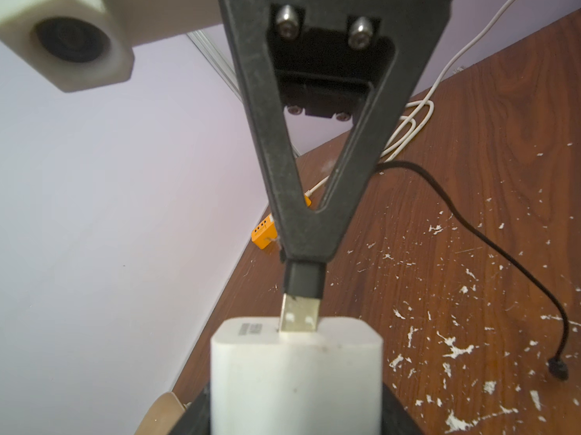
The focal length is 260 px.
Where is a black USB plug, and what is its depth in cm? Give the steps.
Pixel: (303, 282)
Endpoints: (283, 294), (320, 299)
Apparent size = sqrt((320 - 283)^2 + (299 - 294)^2) = 37 px
Physical size ≈ 1.1 cm
Depth = focal length * physical size / apparent size = 260 * 1.1 / 37 = 7.7 cm
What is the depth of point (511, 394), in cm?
20.5
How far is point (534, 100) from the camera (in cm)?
35.4
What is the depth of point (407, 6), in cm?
7.4
